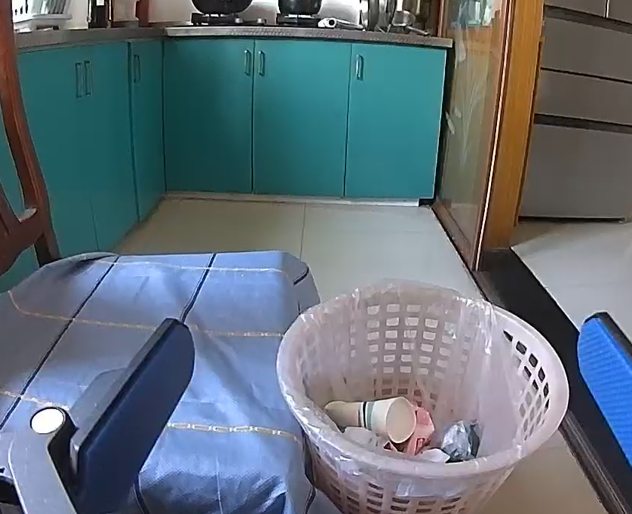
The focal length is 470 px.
<question>From the camera's point of view, which is nearer: the paper cup located at column 386, row 415 or point column 257, row 265?</question>
<answer>Looks like the paper cup located at column 386, row 415.</answer>
<question>How far back from the lens is the basket located at column 517, row 370? I need it in cm. A rough figure will do.</question>
<answer>The depth is 47 centimetres.</answer>
<question>How far away from the viewer does point column 31, row 226 sit? I need it in cm. A rough figure will do.</question>
<answer>62 centimetres.</answer>
<question>How far apart, point to point, are the paper cup located at column 386, row 415 and point column 454, row 234? I need it in cm. A rough figure will do.</question>
<answer>Approximately 147 centimetres.</answer>
<question>Please report the distance between the lens and point column 443, row 210. I need it in cm. A rough figure will do.</question>
<answer>Estimated at 203 centimetres.</answer>
<question>Need depth of point column 30, row 79 from the camera. I need it in cm. A rough figure will do.</question>
<answer>Roughly 94 centimetres from the viewpoint.</answer>
